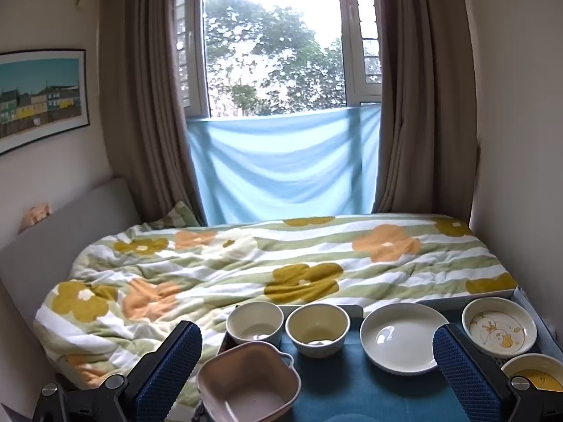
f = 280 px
How far from the camera would you say the plain white plate at (401, 343) is?
Roughly 483 mm.

Work out whether the white bowl at (254, 323) or the pink square bowl at (248, 390) is the more distant one.
The white bowl.

The white bowl at (254, 323) is how far from the white duck plate at (499, 332)?
Roughly 512 mm.

I'd like to know the width of the cream bowl at (318, 330).
Roughly 115 mm.

Which is closer: the flowered quilt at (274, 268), the white duck plate at (499, 332)?
The white duck plate.

